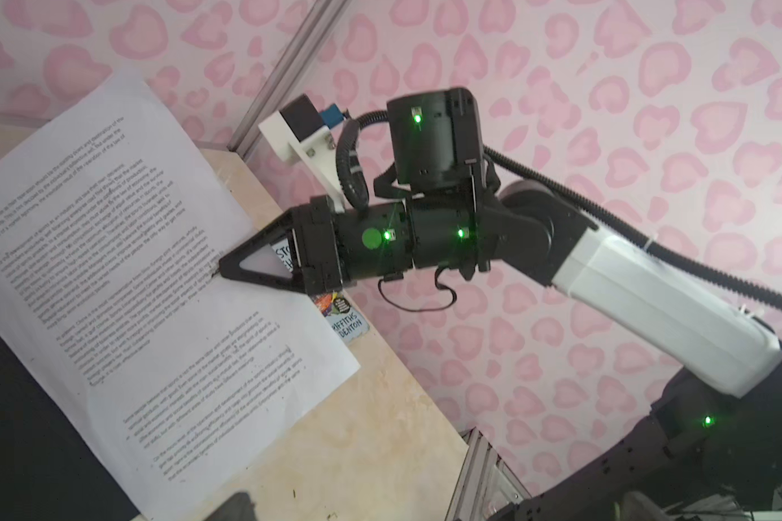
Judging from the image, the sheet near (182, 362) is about 290mm long.
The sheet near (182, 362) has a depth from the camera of 304mm.
